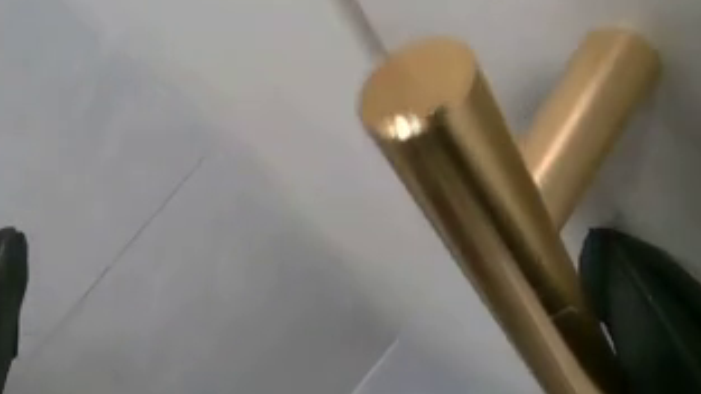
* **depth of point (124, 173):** 56.1 cm.
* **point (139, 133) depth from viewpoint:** 55.5 cm.
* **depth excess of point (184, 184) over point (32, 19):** 11.7 cm.
